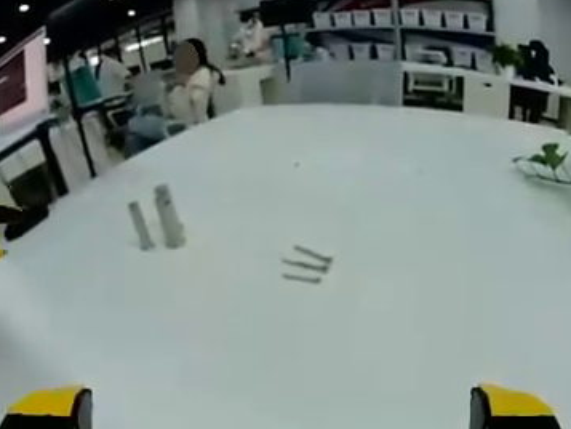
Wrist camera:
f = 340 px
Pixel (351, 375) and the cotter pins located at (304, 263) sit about 14.5 centimeters from each other.
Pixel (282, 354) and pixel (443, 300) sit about 15.2 centimeters from each other.
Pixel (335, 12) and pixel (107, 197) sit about 525.0 centimeters from each other.
